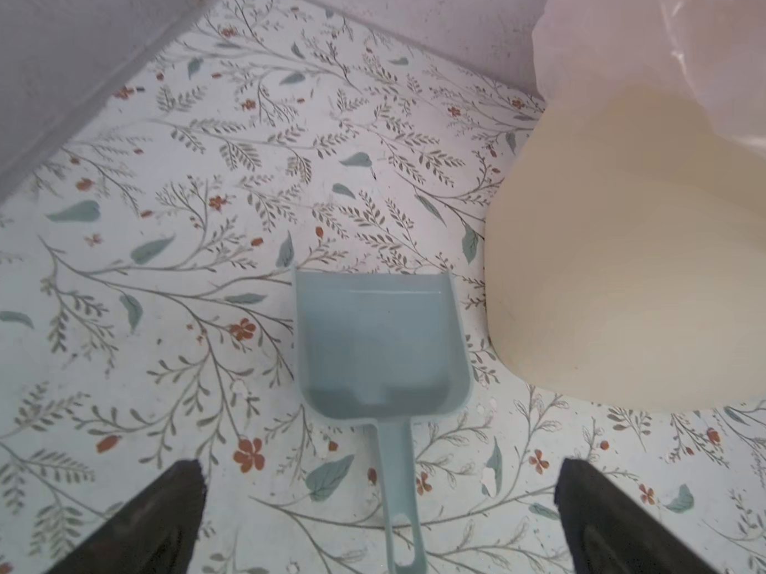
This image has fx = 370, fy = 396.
[request] Going 21 cm along the direction the fingers point: short of the pale blue dustpan seen at column 375, row 342 still? (Y/N)
[reply] N
